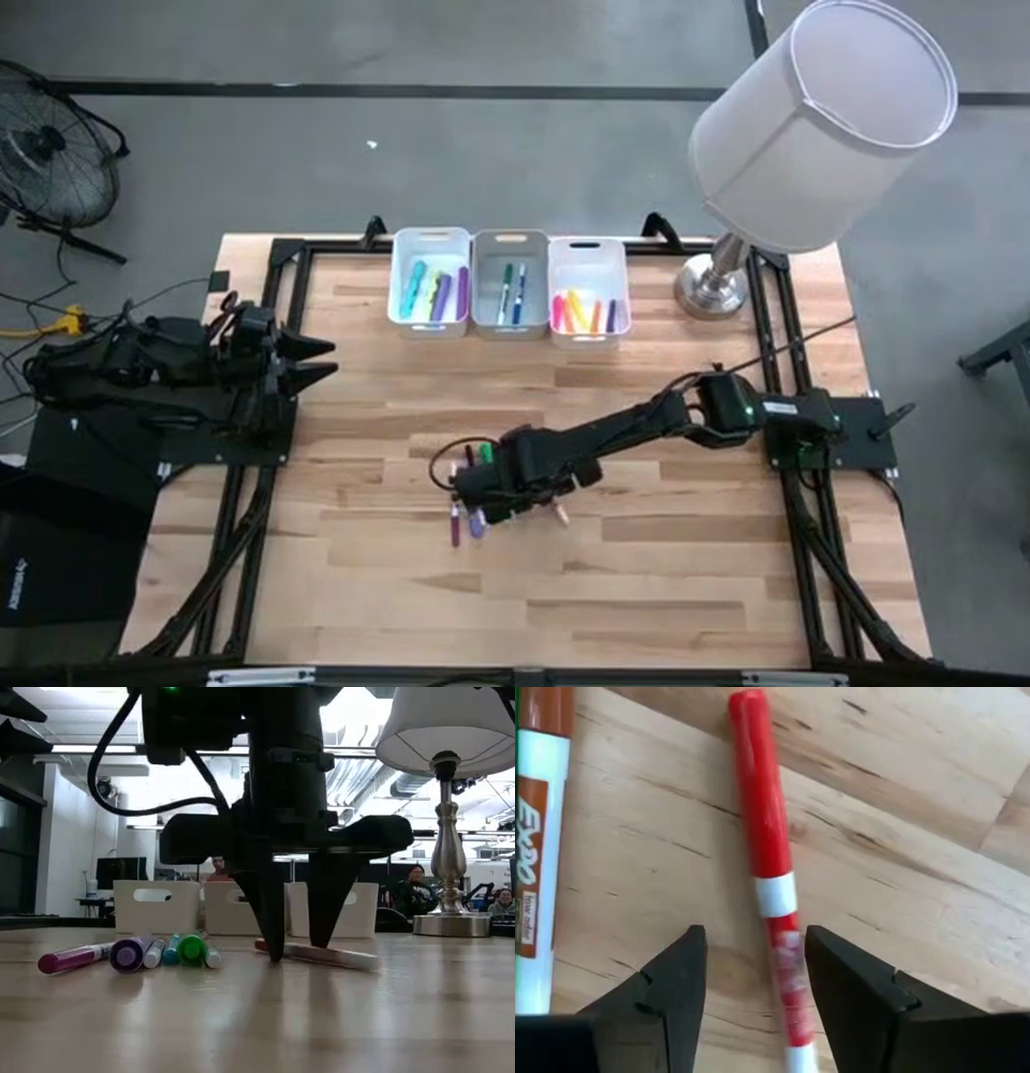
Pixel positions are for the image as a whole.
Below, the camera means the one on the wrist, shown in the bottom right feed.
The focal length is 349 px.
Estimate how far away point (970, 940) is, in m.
0.117
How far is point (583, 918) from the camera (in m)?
0.097
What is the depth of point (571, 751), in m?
0.082
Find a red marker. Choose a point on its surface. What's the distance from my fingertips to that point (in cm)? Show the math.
Where the fingertips would meet: at (760, 939), depth ≈ 10.9 cm
Red marker: at (760, 805), depth ≈ 8.7 cm
Ahead = object depth − fingertip depth = 8.7 − 10.9 = -2.2 cm
Right of the fingertips ≈ -0.2 cm
Down from the fingertips ≈ -3.7 cm
Straight-line distance = √(ahead² + right² + down²) = √((-2.2)² + (-0.2)² + (-3.7)²) = 4.3 cm
